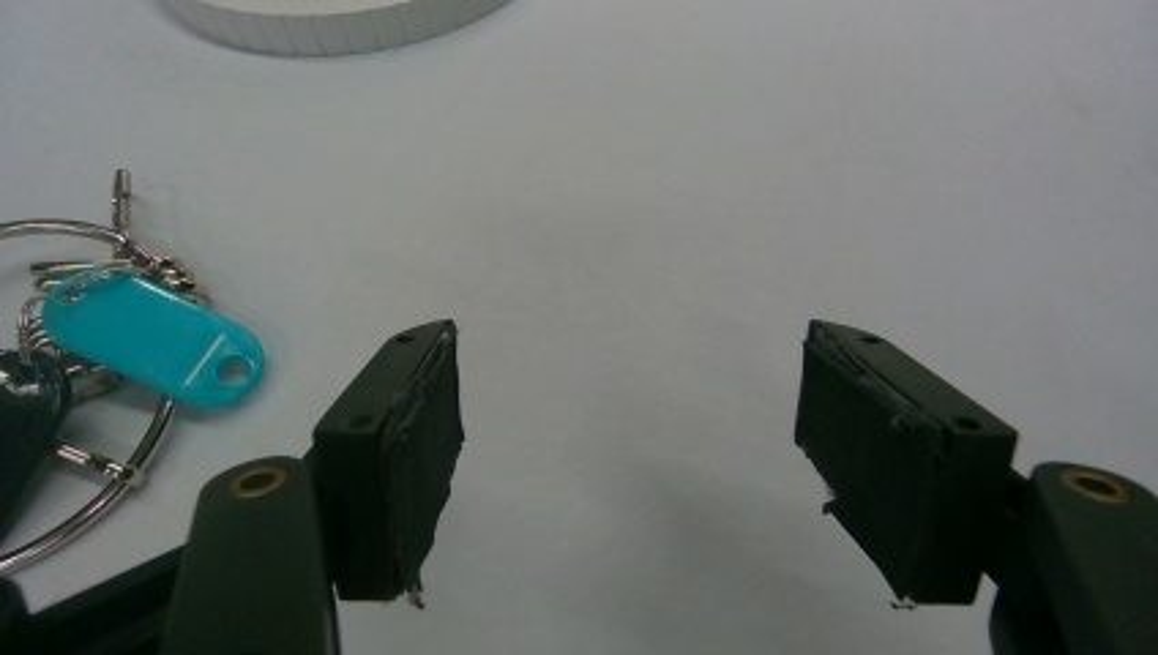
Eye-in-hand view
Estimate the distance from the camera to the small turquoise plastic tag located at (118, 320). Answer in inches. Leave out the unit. 5.4
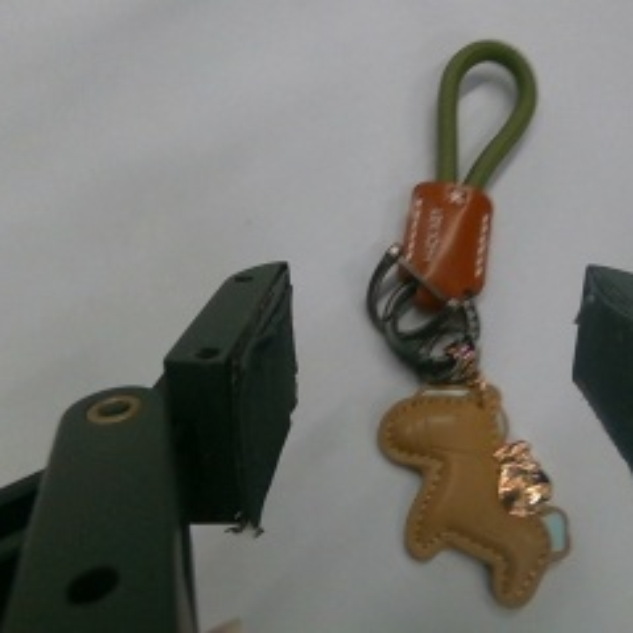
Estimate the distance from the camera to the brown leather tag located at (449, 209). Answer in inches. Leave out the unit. 6.7
